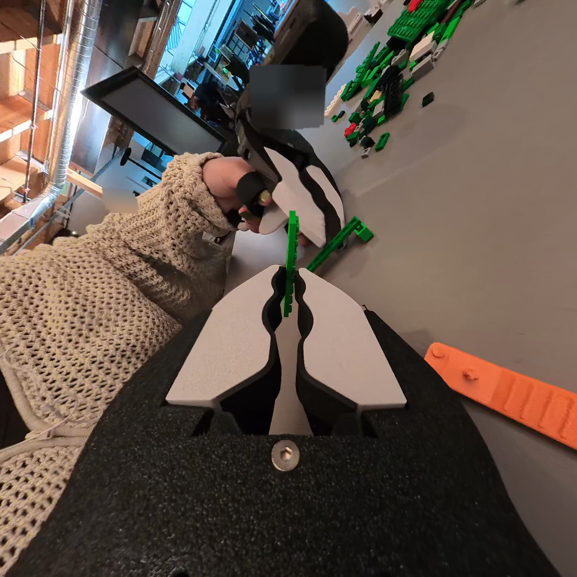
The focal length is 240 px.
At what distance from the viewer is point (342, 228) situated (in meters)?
0.192

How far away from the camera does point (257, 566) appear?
37 millimetres

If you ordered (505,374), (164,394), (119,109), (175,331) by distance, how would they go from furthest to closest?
(119,109)
(175,331)
(505,374)
(164,394)

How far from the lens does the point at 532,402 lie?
79 mm

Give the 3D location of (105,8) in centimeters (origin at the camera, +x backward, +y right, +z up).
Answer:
(-334.5, -253.5, 387.3)

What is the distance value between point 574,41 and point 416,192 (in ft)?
0.320

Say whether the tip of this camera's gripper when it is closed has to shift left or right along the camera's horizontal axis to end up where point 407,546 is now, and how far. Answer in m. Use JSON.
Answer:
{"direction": "right", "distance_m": 0.019}

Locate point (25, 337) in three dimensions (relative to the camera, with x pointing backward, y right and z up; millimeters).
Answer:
(-220, -239, -44)

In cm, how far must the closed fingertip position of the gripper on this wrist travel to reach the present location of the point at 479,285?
9.4

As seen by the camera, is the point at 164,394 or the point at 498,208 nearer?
the point at 164,394

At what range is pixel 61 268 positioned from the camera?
0.874 feet

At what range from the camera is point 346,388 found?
0.218ft

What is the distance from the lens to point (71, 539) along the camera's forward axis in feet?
0.129

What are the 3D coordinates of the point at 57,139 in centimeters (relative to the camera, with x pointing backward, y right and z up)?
(-409.8, -390.5, 252.1)

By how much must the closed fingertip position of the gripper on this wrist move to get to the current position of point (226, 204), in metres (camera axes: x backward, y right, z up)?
(-0.129, -0.070, 0.085)

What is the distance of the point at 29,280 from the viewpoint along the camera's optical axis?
0.807 feet

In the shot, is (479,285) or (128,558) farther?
(479,285)

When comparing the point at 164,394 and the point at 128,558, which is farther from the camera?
the point at 164,394

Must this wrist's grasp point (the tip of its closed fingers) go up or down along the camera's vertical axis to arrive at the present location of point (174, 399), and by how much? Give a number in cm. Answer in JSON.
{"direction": "down", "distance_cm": 3.9}

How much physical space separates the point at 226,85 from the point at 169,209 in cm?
542.4

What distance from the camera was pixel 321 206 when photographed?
0.208m

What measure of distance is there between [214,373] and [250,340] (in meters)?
0.016

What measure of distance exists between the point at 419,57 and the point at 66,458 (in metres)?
0.456

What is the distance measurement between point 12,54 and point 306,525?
5893 millimetres

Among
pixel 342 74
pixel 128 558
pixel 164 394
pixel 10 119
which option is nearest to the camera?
pixel 128 558

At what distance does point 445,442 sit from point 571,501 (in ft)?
0.179

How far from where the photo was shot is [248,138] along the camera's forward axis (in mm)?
186
